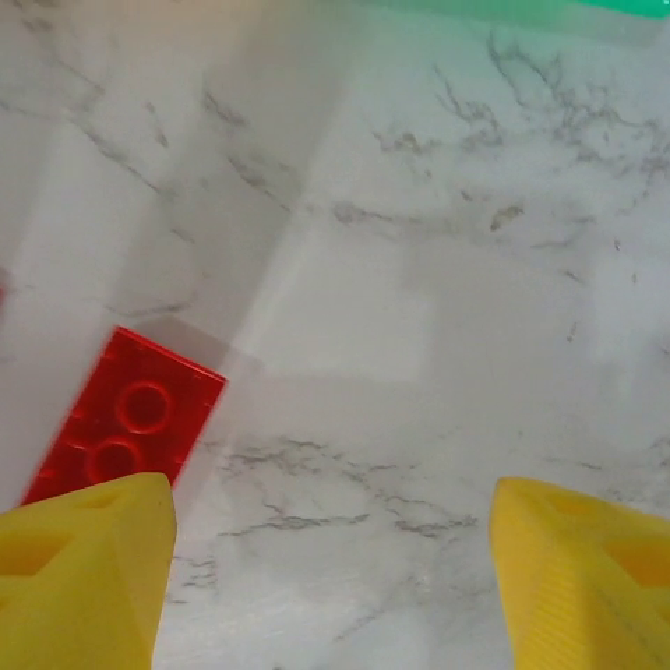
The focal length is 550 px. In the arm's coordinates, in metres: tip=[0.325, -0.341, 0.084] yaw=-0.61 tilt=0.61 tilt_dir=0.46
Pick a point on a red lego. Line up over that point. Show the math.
Red lego: at (127, 419)
Where the gripper would land: (255, 431)
Offset right in the picture ~ -0.037 m
Offset up in the picture ~ 0.007 m
Picture right, in the arm's axes = (cos(yaw), sin(yaw)) = (cos(-0.61), sin(-0.61)) = (0.820, -0.573)
Picture up, in the arm's axes = (-sin(yaw), cos(yaw)) = (0.573, 0.820)
Move = offset right * picture right + offset up * picture up = -0.037 * (0.820, -0.573) + 0.007 * (0.573, 0.820) = (-0.026, 0.027) m
Target = tip + move = (0.325, -0.341) + (-0.026, 0.027) = (0.299, -0.314) m
Length of the move = sqrt((-0.026)**2 + 0.027**2) = 0.037 m
Lined up already (within 0.02 m)? 0.037 >= 0.02, so no
